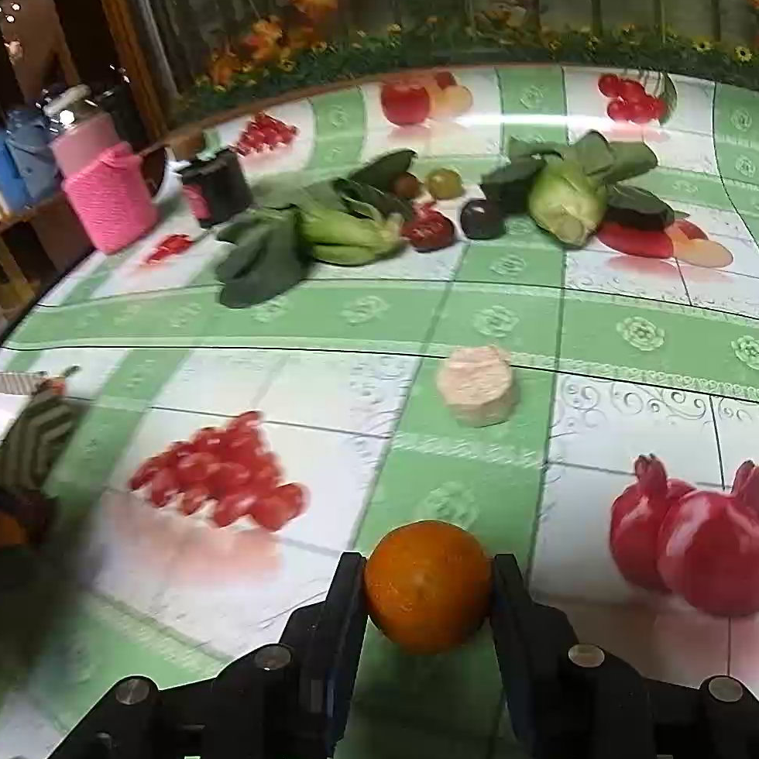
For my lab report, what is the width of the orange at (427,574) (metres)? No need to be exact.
0.03 m
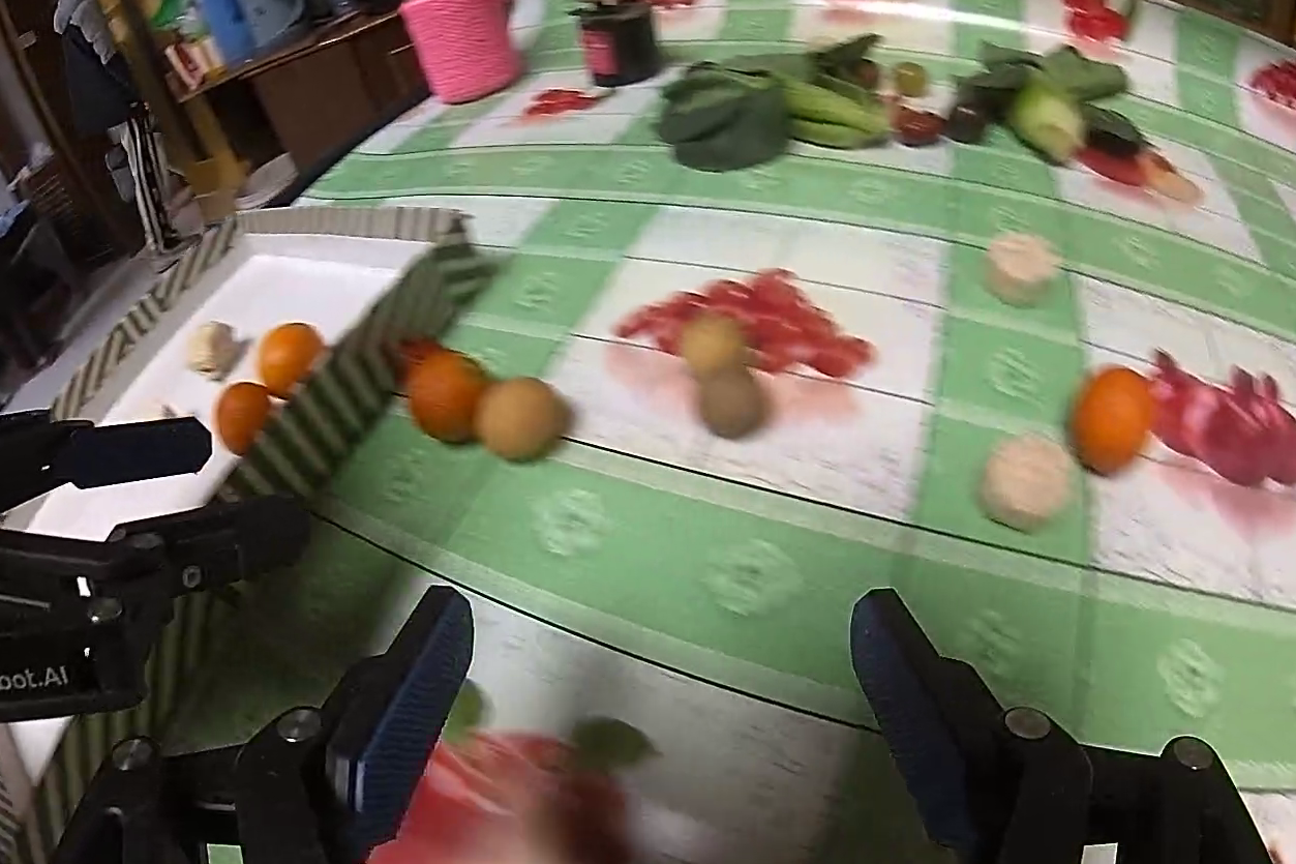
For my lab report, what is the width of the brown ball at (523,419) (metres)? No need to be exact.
0.03 m
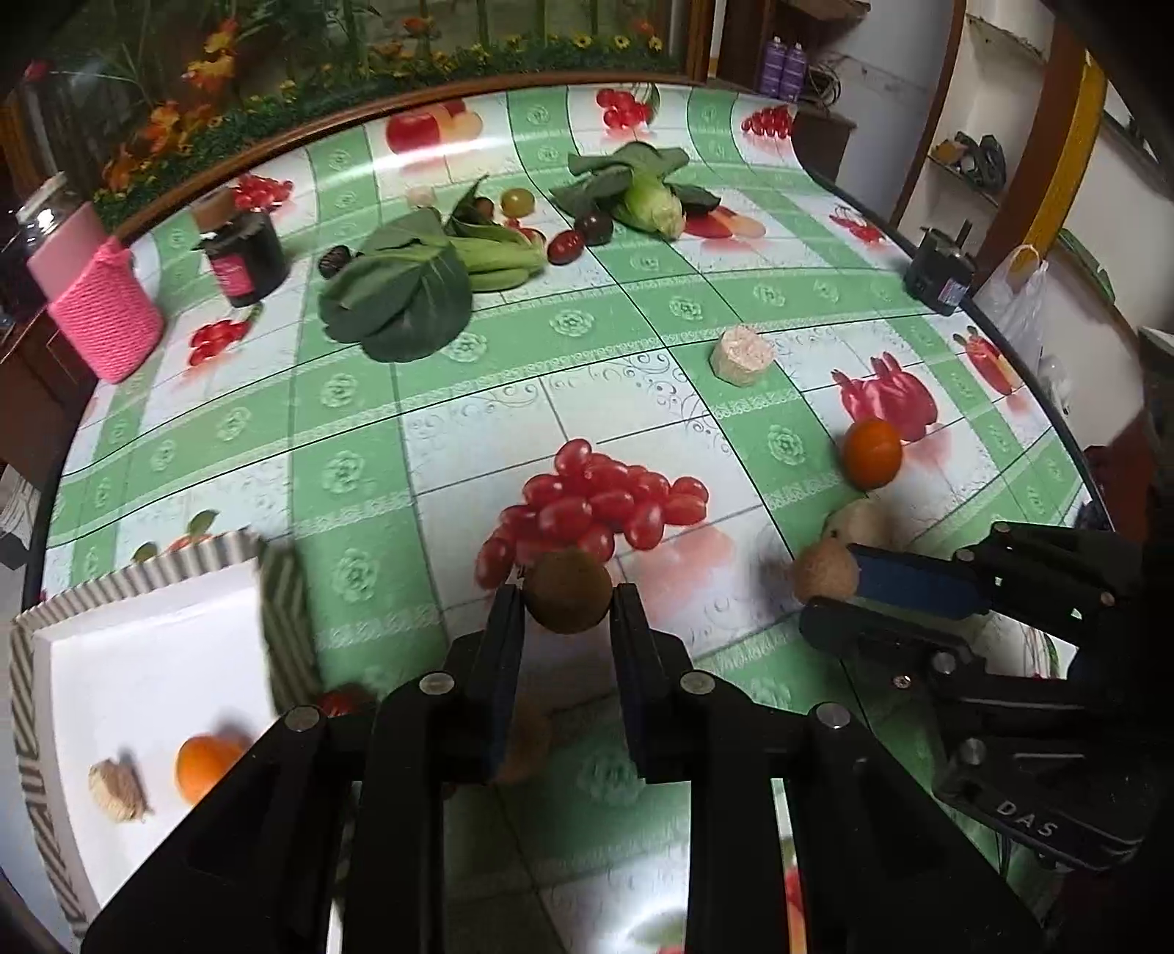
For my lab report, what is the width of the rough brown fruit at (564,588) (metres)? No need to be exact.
0.02 m
